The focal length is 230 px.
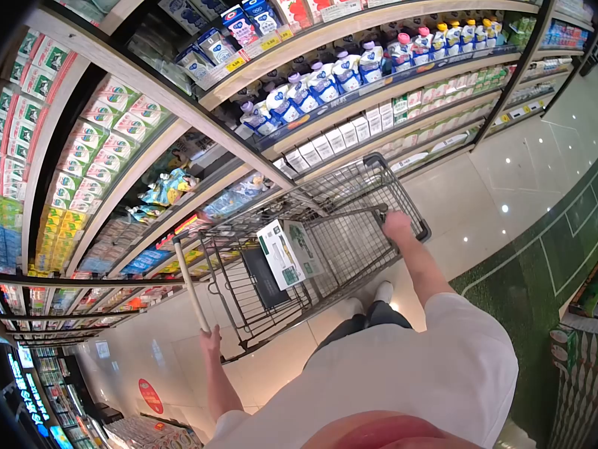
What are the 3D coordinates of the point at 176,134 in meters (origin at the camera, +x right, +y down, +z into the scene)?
(-0.286, -0.208, 0.453)

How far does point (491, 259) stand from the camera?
3.643ft

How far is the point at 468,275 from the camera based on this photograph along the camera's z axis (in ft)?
3.798

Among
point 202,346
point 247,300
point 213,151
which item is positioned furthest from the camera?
point 247,300

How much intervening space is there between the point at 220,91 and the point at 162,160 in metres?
0.381

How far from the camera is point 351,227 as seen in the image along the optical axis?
1.046 meters

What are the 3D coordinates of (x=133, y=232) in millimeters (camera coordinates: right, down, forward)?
(-680, 30, 765)

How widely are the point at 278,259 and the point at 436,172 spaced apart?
1.194 metres

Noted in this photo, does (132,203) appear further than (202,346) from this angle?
Yes

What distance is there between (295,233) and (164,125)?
70.6 centimetres

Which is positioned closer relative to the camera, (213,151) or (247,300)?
(213,151)

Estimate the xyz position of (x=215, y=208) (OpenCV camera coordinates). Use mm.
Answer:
(-363, -69, 959)

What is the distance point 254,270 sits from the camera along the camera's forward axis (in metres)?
0.903

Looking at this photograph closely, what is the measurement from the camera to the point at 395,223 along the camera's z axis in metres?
0.666

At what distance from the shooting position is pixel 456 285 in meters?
1.179

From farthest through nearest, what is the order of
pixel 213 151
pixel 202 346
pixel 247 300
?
1. pixel 247 300
2. pixel 213 151
3. pixel 202 346

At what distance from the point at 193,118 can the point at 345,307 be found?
1.246 metres

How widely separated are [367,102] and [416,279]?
54.6 cm

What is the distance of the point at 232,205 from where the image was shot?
3.174ft

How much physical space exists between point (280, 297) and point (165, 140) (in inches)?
28.56

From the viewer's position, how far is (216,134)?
45.3cm

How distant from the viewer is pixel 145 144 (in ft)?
1.515

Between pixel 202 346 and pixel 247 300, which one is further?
pixel 247 300
